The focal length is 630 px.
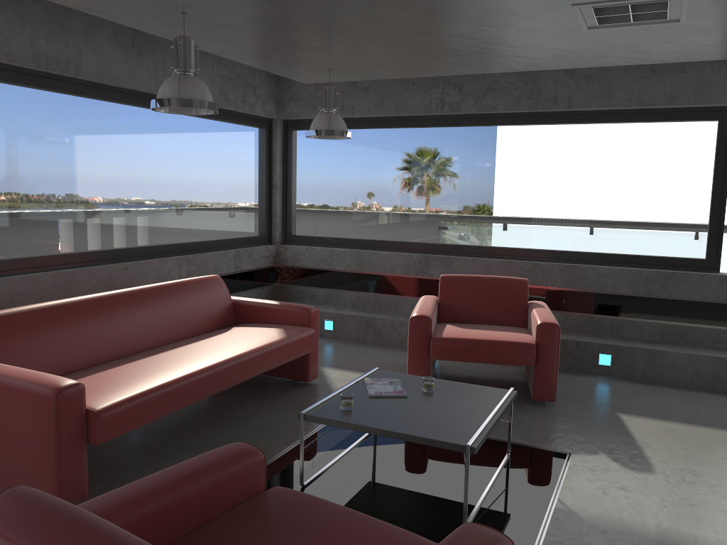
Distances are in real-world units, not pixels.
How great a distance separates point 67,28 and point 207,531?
4.17m

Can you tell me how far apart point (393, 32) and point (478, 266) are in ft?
10.3

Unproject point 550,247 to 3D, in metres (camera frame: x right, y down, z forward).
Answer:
(1.91, -0.26, 6.44)

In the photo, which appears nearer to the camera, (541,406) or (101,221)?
(541,406)

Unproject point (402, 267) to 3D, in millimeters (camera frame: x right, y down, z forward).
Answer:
(435, -51, 6955)

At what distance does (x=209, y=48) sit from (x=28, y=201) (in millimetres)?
1780

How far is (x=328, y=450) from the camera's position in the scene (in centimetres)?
399

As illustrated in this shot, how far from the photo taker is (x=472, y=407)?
3595 mm

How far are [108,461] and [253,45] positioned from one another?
2926mm

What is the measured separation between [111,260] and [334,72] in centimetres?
250

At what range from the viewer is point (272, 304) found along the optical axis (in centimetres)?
533

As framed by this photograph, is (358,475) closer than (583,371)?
Yes

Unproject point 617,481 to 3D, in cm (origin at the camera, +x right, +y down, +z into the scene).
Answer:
(147, 121, 365)

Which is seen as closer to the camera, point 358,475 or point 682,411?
point 358,475

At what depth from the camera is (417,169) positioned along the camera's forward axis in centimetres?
697

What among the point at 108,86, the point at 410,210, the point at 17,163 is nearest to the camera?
the point at 17,163

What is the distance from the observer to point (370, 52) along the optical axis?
15.1ft

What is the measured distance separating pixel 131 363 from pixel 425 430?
198 centimetres

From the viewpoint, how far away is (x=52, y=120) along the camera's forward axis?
487 cm

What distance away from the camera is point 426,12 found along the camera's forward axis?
354 cm

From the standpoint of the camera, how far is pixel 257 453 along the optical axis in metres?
2.35

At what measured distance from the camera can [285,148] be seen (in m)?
7.56

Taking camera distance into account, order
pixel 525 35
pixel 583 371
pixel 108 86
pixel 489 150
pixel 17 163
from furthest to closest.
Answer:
pixel 489 150
pixel 583 371
pixel 108 86
pixel 17 163
pixel 525 35
